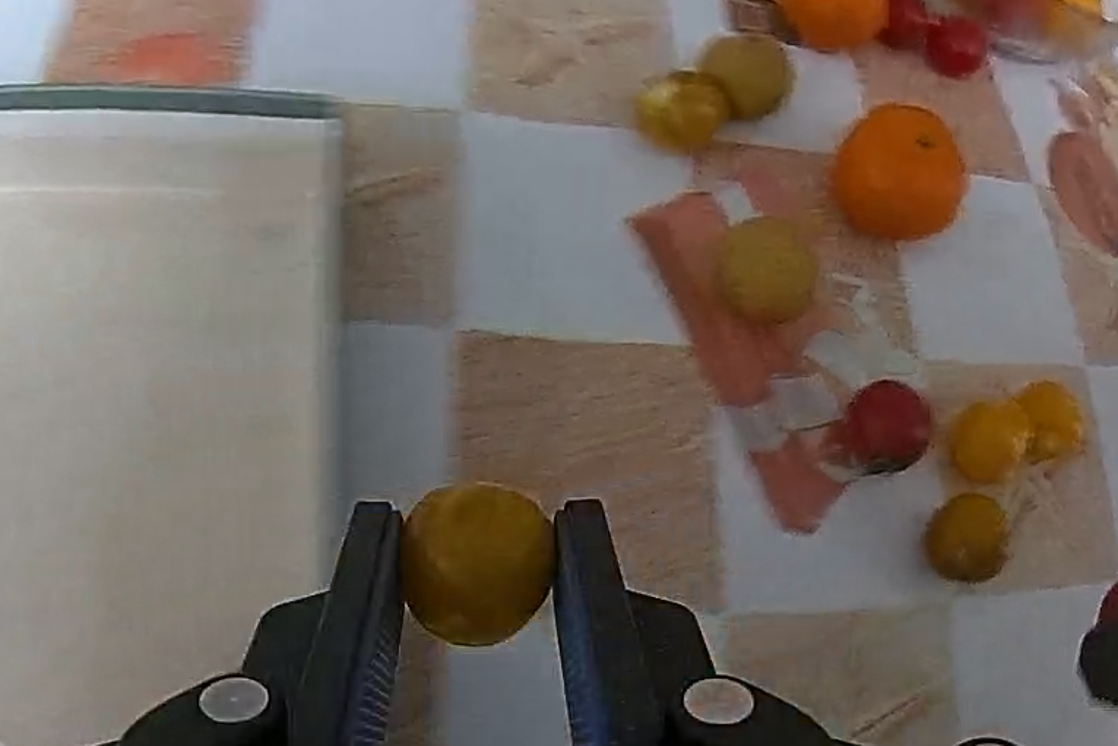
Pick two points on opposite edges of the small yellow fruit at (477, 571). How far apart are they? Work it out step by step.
Real size ~ 2.2 cm
Edges: (477, 483), (477, 648)
Size in the image = 648 - 483 = 165 px
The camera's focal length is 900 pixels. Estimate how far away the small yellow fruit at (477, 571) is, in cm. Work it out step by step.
Depth = focal length * real size / size in the image = 900 * 2.2 / 165 = 12.0 cm
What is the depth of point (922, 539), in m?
0.197
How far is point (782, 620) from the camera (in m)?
0.190
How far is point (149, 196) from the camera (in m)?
0.217
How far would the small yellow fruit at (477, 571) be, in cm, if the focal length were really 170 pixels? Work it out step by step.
Depth = focal length * real size / size in the image = 170 * 2.2 / 165 = 2.3 cm
